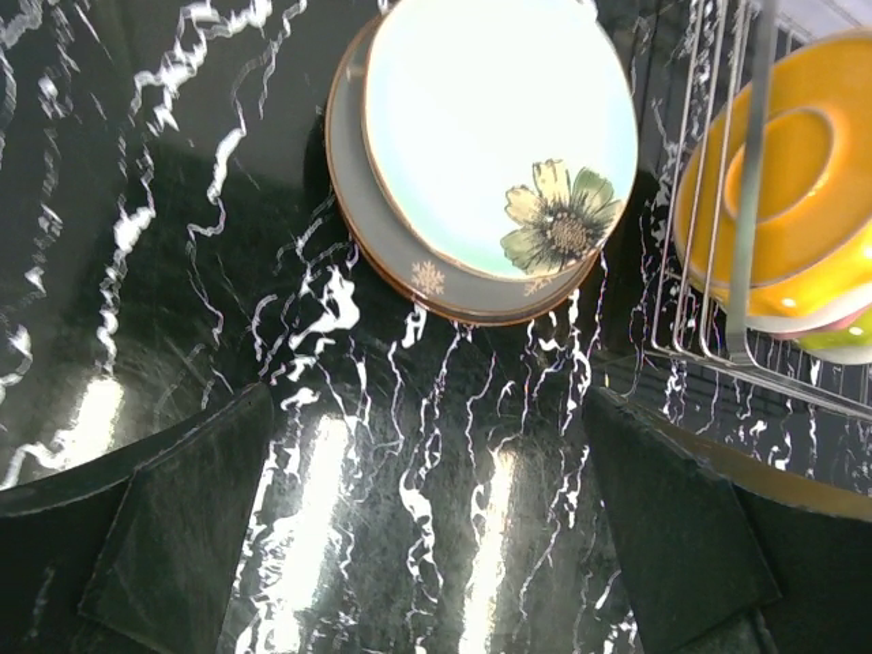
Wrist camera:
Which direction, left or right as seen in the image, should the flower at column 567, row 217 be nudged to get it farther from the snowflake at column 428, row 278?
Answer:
right
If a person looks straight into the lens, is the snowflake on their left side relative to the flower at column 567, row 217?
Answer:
no
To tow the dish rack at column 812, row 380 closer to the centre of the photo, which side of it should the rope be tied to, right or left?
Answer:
left
